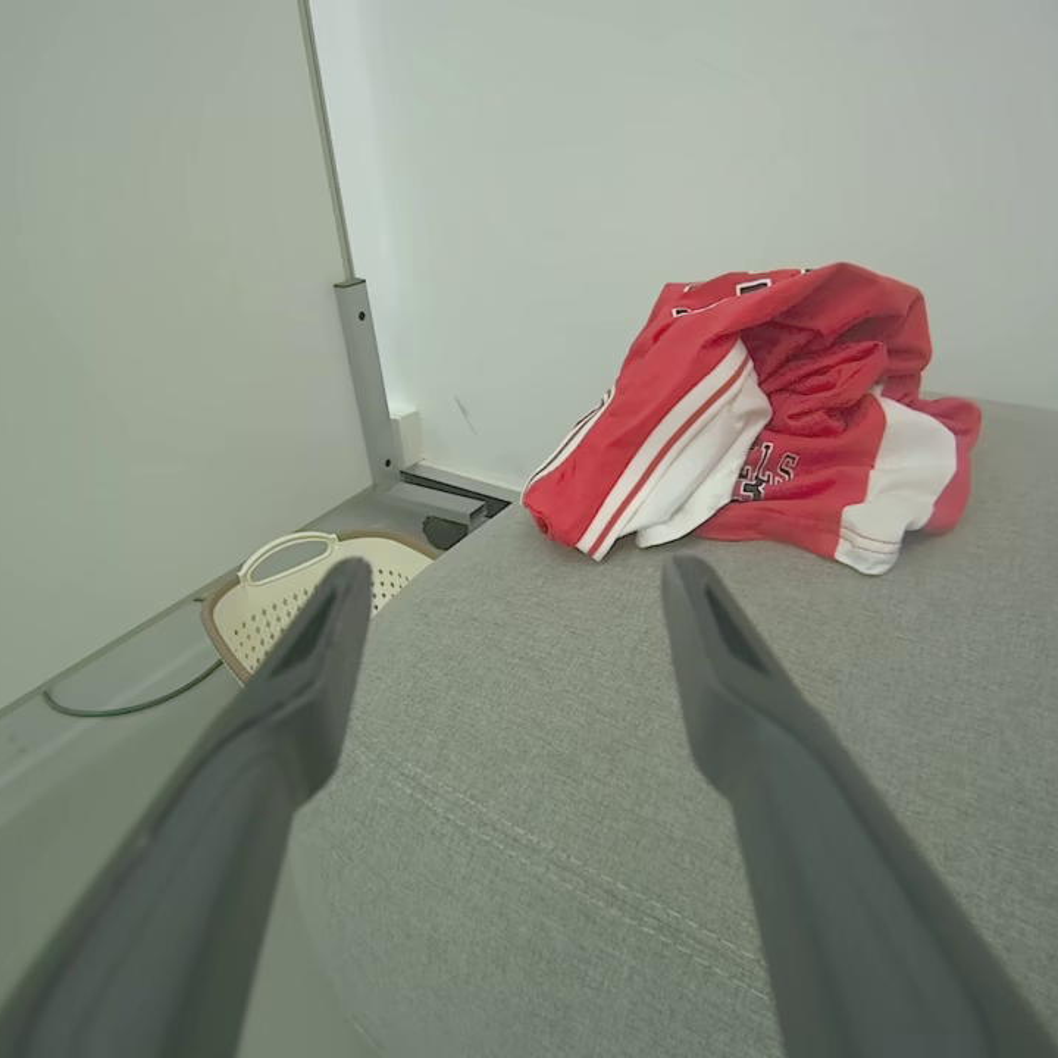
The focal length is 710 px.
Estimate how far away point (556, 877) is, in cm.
26.6
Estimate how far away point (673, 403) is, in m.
0.36
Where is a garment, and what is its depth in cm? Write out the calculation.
Position in the image: (772, 420)
Opposite edges: (599, 404), (981, 426)
Apparent span = sqrt((981 - 599)^2 + (426 - 404)^2) = 383 px
Physical span ≈ 22.6 cm
Distance from the camera = focal length * physical span / apparent span = 710 * 22.6 / 383 = 41.9 cm
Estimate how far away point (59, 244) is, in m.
0.65
